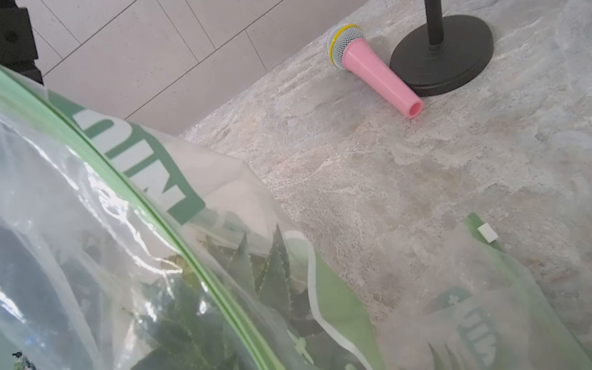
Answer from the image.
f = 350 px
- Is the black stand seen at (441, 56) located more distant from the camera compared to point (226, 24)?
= no
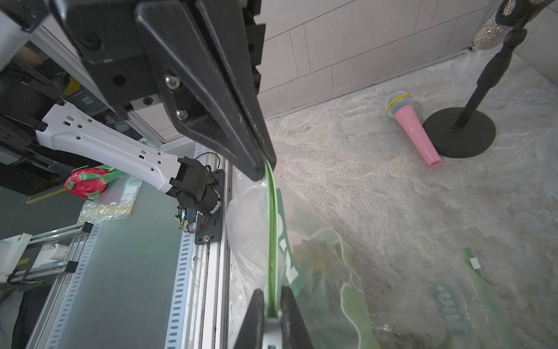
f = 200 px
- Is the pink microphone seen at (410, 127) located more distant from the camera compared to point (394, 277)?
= yes
